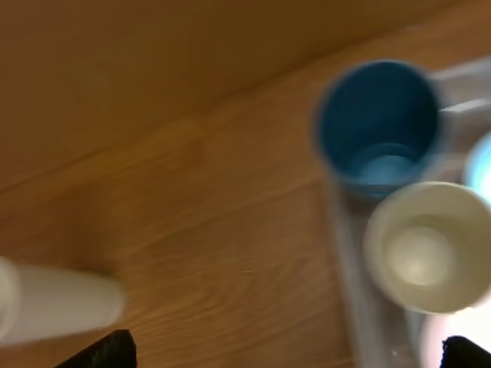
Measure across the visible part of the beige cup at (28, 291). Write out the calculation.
True size: about 8.0 cm
Edge pixels: (23, 265), (38, 339)
Apparent size = sqrt((38 - 23)^2 + (339 - 265)^2) = 76 px
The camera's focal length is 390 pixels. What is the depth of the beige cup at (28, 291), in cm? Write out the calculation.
Depth = focal length * true size / apparent size = 390 * 8.0 / 76 = 41.1 cm
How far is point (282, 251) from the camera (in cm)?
48.5
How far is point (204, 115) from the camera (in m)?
0.56
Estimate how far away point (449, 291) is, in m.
0.28
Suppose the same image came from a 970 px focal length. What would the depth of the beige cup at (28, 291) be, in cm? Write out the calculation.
Depth = focal length * true size / apparent size = 970 * 8.0 / 76 = 102.1 cm
